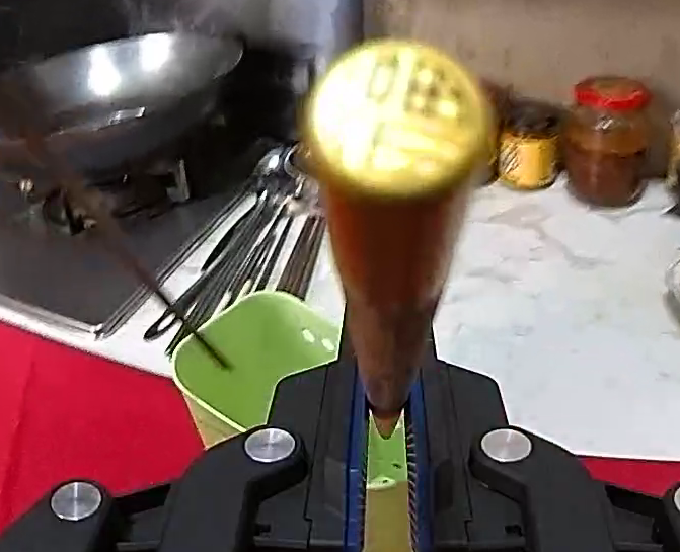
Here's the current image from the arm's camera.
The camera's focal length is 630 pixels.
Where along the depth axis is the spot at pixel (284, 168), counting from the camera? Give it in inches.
29.3
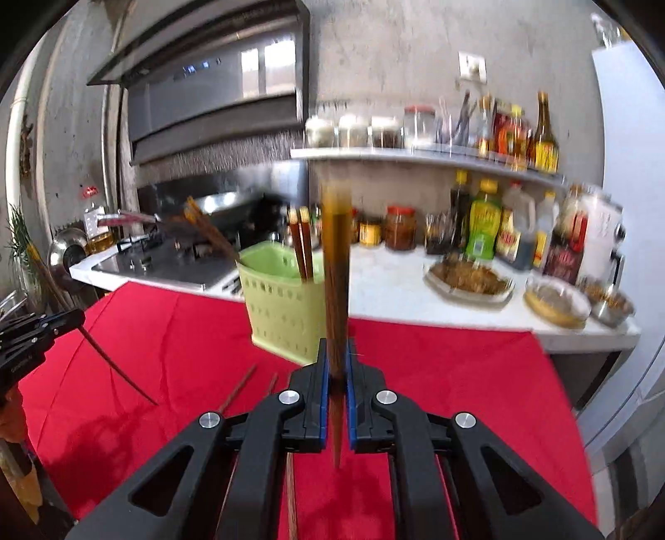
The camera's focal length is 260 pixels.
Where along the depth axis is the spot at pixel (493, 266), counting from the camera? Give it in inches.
25.9
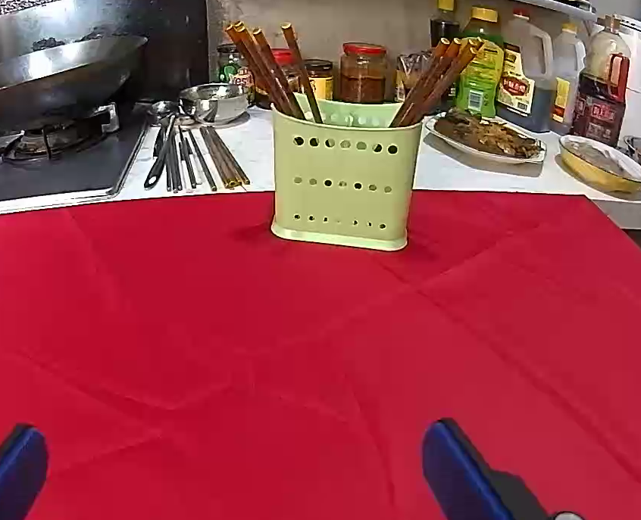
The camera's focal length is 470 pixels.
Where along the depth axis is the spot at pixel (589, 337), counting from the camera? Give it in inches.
15.5
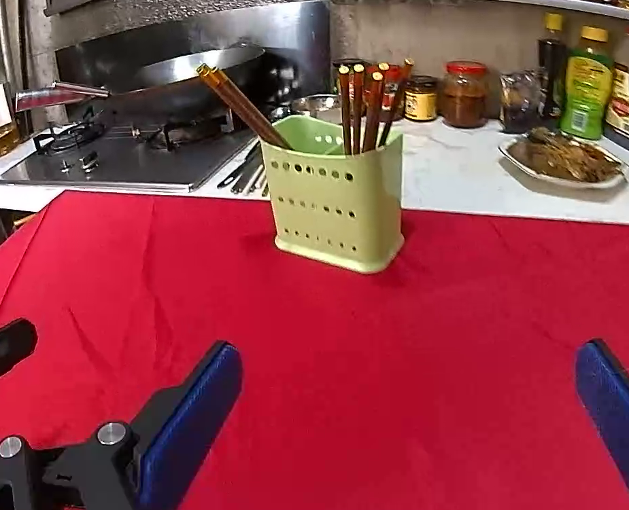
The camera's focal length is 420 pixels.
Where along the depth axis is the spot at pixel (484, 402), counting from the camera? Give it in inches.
11.5
